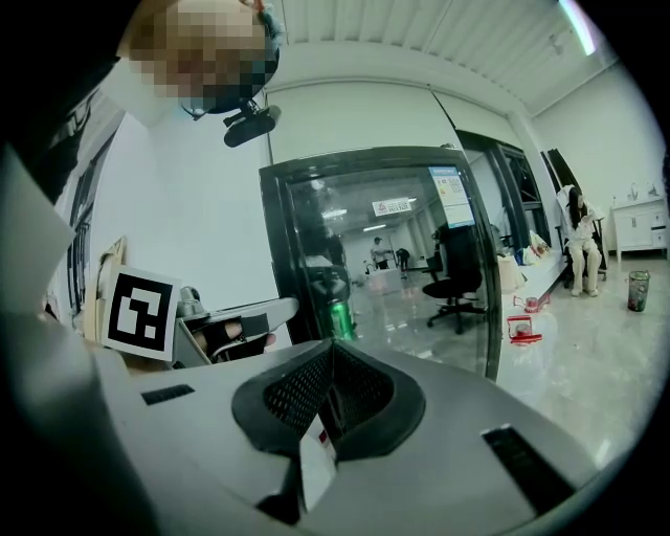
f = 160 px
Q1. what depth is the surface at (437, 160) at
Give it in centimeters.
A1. 23 centimeters.

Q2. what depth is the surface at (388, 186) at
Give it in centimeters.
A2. 22 centimeters.

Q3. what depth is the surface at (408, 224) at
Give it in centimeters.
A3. 23 centimeters.

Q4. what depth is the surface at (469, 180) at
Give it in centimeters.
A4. 23 centimeters.

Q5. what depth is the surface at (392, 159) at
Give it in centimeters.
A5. 22 centimeters.

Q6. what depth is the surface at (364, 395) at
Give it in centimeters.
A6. 7 centimeters.

